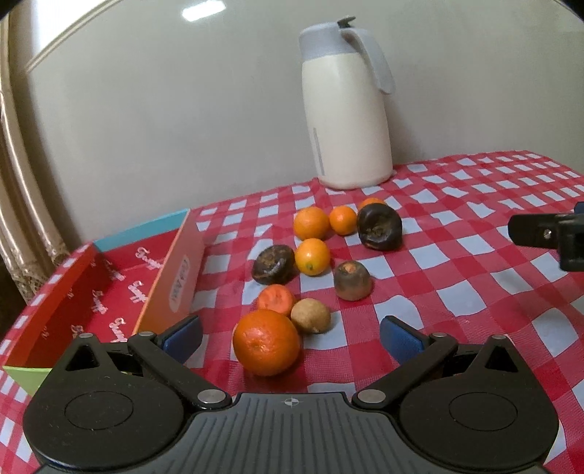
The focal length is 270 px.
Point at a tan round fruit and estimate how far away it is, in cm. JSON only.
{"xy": [310, 315], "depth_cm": 17.8}
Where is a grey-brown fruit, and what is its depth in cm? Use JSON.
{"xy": [352, 281], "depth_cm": 19.8}
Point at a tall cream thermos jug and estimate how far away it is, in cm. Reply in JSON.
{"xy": [344, 109], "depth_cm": 33.8}
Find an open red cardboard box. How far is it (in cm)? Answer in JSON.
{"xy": [110, 287], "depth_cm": 30.4}
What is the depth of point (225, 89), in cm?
43.2
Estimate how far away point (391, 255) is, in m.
0.246
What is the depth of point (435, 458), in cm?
3.6
